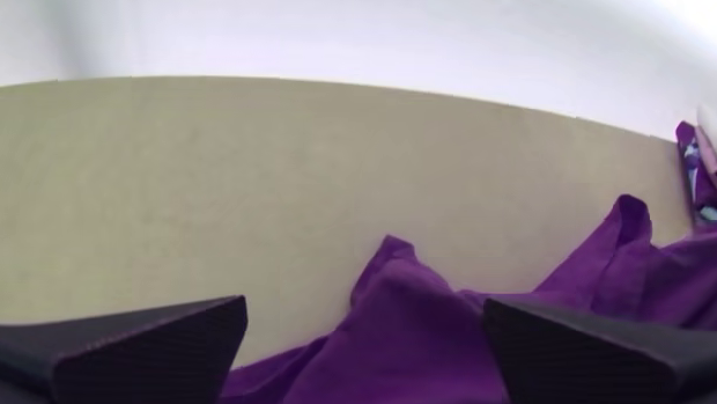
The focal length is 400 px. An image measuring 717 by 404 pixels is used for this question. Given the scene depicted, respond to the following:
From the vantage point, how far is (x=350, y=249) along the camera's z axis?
272 mm

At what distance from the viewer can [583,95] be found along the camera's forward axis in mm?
513

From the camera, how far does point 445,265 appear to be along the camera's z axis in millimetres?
282

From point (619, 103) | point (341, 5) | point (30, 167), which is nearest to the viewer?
point (30, 167)

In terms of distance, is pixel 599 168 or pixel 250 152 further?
pixel 599 168

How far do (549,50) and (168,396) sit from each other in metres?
0.516

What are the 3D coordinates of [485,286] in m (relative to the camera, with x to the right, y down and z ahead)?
(0.093, 0.062, 0.280)

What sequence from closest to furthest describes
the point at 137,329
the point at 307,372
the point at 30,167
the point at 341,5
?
the point at 137,329 < the point at 307,372 < the point at 30,167 < the point at 341,5

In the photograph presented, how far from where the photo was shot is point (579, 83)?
0.492 metres

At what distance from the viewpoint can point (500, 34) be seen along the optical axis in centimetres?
41.3

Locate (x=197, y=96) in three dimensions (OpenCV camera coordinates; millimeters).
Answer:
(-134, -87, 304)

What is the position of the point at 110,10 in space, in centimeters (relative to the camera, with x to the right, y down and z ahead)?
(-25.3, -19.5, 31.5)

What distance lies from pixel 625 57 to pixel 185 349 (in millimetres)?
601

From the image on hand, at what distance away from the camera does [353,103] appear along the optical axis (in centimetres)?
33.7

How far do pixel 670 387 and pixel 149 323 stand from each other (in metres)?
0.086

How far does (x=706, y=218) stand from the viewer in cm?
37.2

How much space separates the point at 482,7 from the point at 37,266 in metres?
0.469

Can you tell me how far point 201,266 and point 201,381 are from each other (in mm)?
176

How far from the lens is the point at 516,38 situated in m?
0.419

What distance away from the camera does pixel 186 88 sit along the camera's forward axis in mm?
306

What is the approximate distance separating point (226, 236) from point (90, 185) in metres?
0.115

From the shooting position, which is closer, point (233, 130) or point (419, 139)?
point (233, 130)

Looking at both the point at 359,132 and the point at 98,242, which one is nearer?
the point at 98,242
